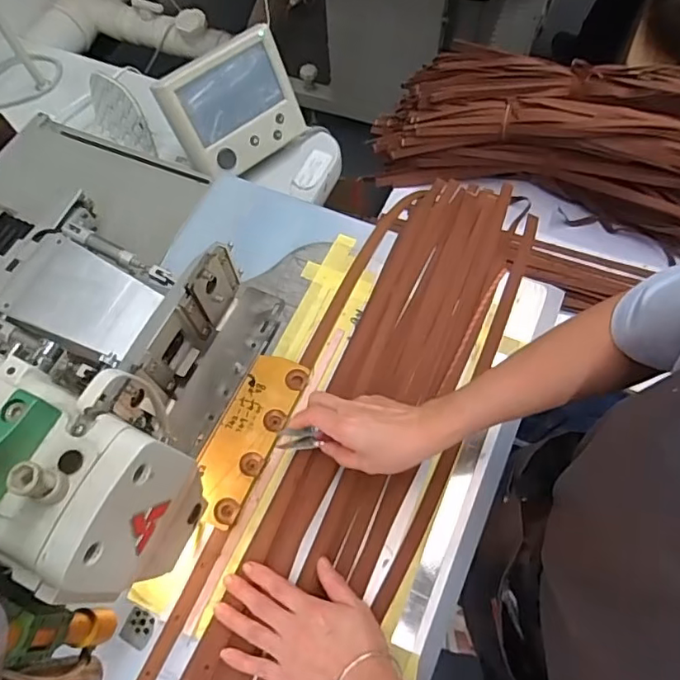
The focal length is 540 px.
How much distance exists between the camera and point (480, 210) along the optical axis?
0.72 meters

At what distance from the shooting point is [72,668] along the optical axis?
1.308 feet

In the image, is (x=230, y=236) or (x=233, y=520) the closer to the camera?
(x=233, y=520)

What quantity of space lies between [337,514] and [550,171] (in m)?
0.84

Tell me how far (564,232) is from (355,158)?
1063 mm

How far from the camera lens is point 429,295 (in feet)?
2.16

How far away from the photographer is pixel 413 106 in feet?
3.74

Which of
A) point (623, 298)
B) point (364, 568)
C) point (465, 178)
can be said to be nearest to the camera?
point (623, 298)

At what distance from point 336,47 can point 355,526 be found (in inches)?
59.26

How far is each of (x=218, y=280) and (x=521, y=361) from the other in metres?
0.31

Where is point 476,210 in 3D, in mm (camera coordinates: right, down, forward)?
(185, -175, 730)

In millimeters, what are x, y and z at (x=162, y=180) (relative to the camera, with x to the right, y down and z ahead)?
(-253, -227, 766)

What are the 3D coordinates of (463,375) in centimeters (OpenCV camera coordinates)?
(13.6, 4.0, 59.5)

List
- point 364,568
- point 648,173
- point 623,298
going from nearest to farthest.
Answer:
1. point 623,298
2. point 364,568
3. point 648,173

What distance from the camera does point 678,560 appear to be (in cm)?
24.9

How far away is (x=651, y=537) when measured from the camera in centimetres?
26.7

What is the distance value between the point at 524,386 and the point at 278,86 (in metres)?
0.64

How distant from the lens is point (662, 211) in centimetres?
101.1

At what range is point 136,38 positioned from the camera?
2003mm

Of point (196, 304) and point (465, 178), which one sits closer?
point (196, 304)

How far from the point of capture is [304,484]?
1.815 ft

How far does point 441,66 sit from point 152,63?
1.39 meters

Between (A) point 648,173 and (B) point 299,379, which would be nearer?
(B) point 299,379
